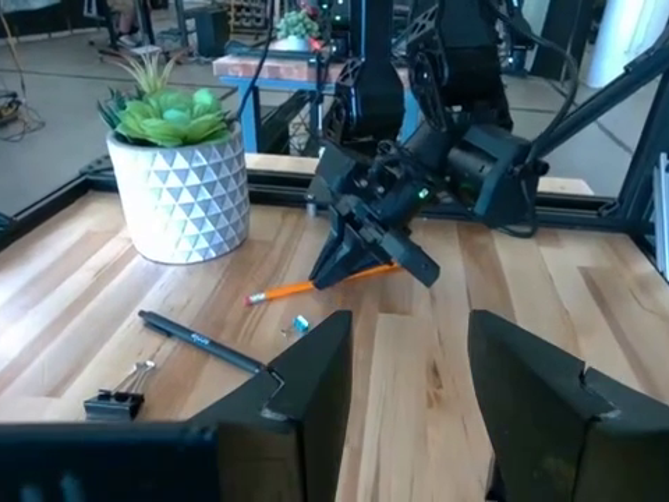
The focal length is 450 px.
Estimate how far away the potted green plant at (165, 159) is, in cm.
42.9
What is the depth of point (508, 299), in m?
0.46
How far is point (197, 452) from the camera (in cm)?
3.5
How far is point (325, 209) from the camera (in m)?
0.59
